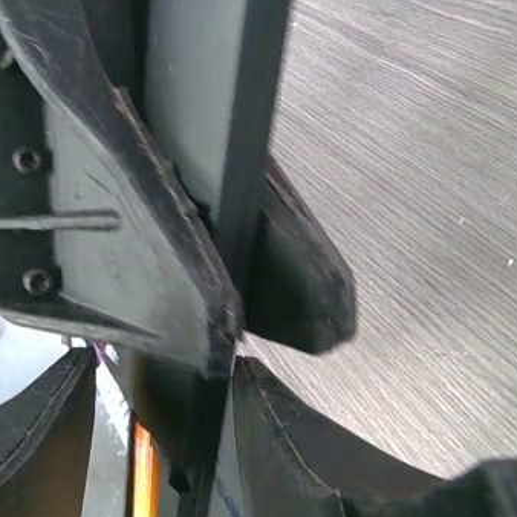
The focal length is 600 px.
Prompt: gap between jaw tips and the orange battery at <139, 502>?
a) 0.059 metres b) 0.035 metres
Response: b)

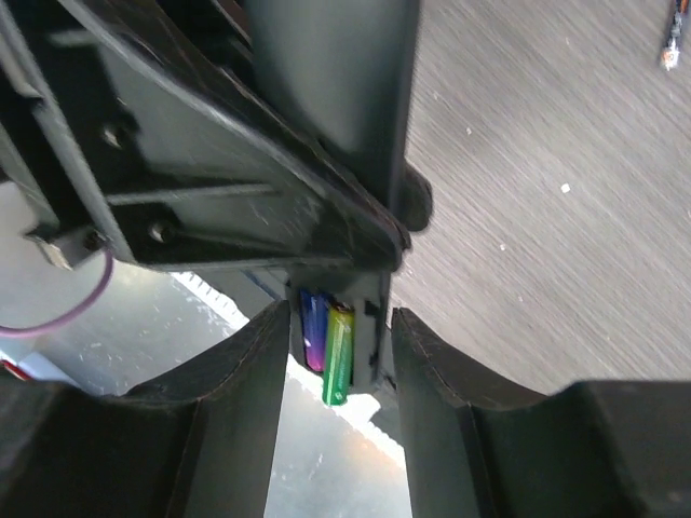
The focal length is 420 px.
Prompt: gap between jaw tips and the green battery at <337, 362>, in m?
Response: 0.019 metres

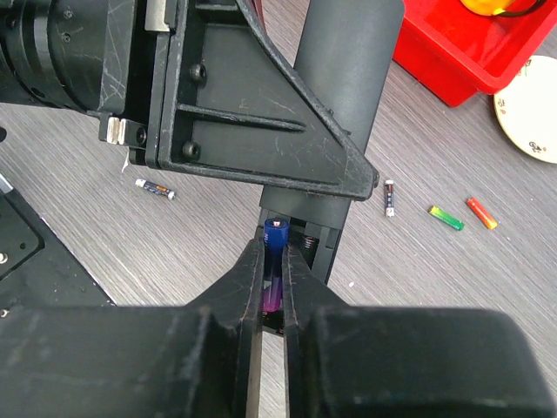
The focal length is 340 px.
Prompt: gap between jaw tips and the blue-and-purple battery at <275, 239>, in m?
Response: 0.012 metres

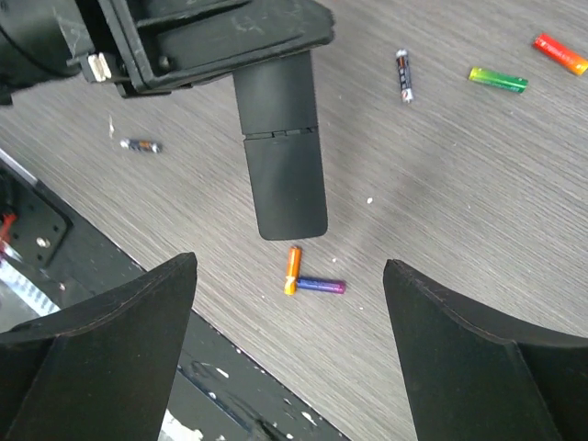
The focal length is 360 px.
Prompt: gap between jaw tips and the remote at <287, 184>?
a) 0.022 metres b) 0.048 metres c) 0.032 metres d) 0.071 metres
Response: b)

